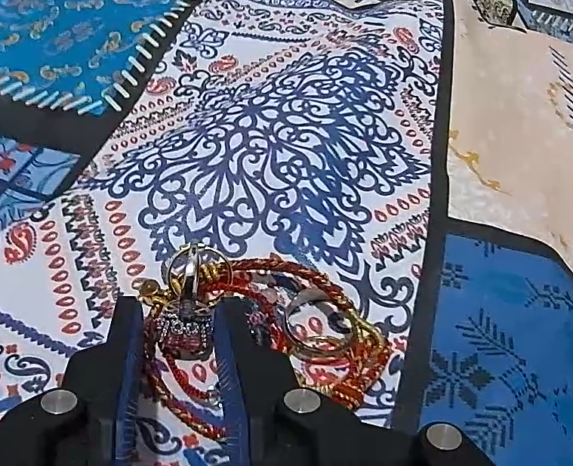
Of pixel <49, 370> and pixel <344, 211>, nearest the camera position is pixel <49, 370>.
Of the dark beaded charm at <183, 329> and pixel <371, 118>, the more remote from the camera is pixel <371, 118>.
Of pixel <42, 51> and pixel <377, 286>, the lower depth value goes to pixel <377, 286>.
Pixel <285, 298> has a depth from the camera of 135 millimetres.
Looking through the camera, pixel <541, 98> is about 246 millimetres away.
